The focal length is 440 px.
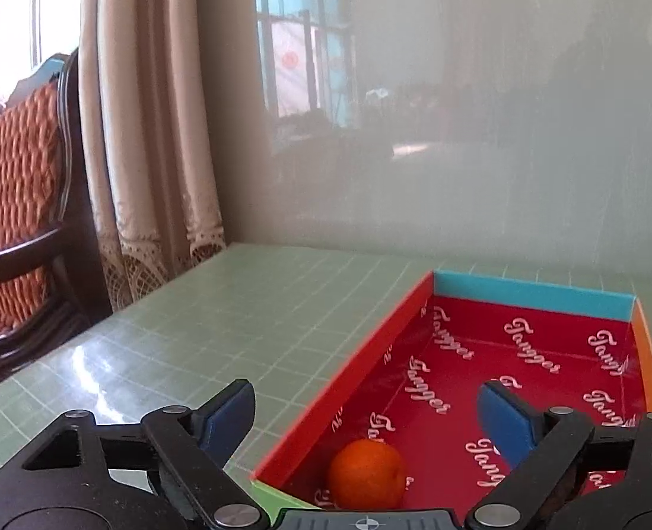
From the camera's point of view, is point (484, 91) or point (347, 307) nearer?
point (347, 307)

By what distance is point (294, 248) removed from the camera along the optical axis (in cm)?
60.4

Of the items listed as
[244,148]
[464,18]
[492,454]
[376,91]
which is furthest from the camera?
[244,148]

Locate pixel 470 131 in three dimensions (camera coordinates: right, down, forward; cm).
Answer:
(16.8, -16.0, 49.0)

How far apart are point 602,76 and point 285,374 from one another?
45.0 cm

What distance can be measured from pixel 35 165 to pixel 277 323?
0.646m

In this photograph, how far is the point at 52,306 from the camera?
685 millimetres

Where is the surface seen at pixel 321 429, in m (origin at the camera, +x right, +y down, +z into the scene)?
(-0.003, 0.080, 0.205)

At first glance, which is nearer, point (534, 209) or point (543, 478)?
point (543, 478)

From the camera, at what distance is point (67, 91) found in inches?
25.16

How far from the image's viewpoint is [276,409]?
28.6 centimetres

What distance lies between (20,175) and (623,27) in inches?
40.85

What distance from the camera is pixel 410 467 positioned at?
22.2 cm

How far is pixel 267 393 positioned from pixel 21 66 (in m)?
1.506

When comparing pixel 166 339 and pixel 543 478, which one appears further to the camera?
pixel 166 339

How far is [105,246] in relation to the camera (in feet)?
2.056

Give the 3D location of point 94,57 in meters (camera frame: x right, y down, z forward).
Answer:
(-0.347, -0.305, 0.538)

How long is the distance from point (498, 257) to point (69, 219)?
677mm

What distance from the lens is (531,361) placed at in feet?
0.980

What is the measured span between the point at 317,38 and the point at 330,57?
0.036m

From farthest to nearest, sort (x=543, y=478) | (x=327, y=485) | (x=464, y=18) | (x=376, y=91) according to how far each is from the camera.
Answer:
(x=376, y=91) → (x=464, y=18) → (x=327, y=485) → (x=543, y=478)

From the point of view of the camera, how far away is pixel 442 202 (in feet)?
1.757

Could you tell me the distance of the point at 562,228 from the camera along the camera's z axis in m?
0.469
